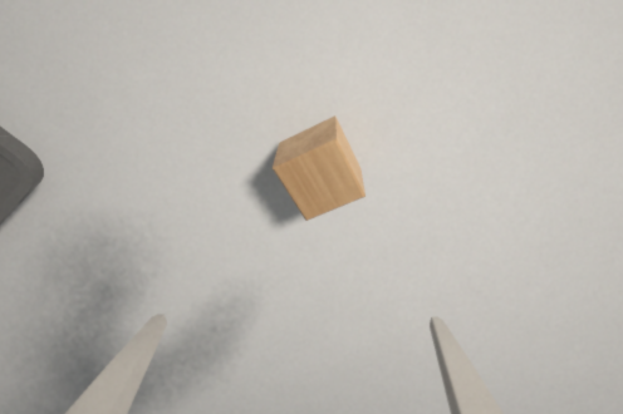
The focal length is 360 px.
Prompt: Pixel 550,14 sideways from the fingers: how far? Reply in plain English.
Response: Approximately 119 millimetres right.

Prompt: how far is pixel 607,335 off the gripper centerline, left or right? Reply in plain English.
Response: Estimate: 261 millimetres right.

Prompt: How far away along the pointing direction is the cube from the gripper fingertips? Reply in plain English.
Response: The cube is 102 millimetres ahead.

